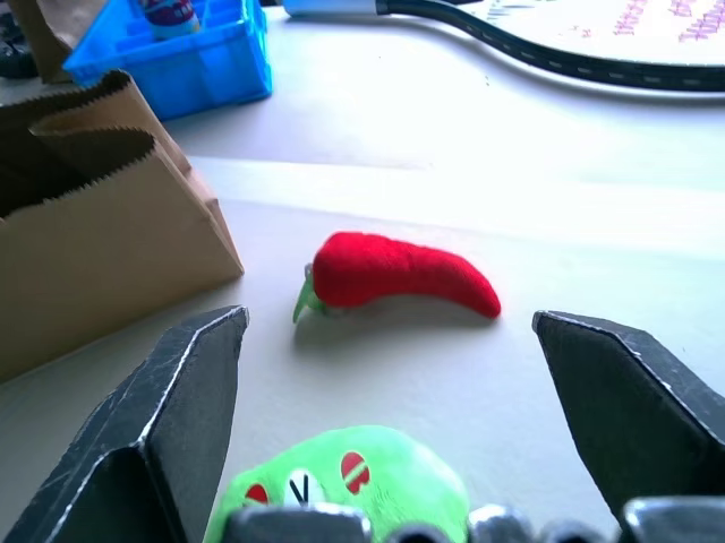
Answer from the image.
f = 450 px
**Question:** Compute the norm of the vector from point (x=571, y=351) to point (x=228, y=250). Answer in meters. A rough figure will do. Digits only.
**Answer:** 0.18

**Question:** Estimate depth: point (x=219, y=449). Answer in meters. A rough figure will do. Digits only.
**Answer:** 0.08

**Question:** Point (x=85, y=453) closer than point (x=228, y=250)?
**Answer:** yes

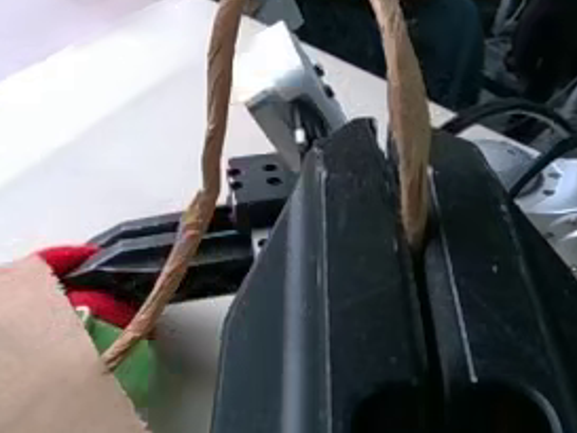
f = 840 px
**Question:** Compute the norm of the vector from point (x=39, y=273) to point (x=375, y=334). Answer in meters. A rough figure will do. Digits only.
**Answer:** 0.25

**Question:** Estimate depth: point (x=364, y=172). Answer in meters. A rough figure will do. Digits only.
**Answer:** 0.08

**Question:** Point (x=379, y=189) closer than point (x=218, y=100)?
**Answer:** yes

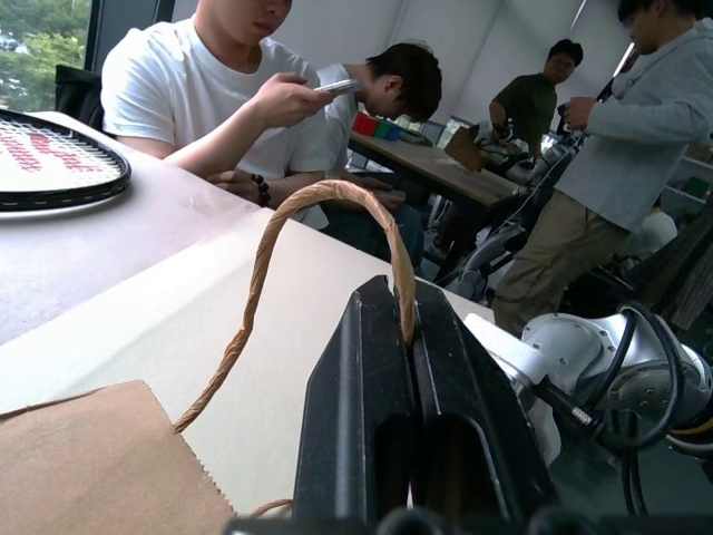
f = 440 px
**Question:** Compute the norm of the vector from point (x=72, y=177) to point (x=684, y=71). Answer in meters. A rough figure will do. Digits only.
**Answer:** 1.37

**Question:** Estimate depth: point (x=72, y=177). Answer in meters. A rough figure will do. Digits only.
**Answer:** 0.49

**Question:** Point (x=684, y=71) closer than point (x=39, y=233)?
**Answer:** no

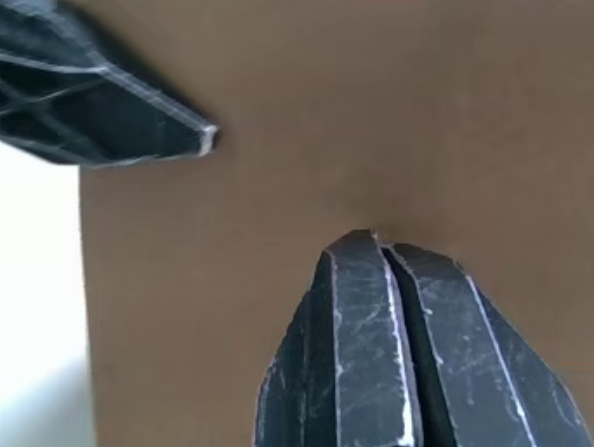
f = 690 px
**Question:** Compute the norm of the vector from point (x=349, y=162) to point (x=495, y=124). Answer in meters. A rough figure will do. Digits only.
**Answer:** 0.02

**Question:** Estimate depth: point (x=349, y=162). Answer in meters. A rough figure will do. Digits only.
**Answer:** 0.10

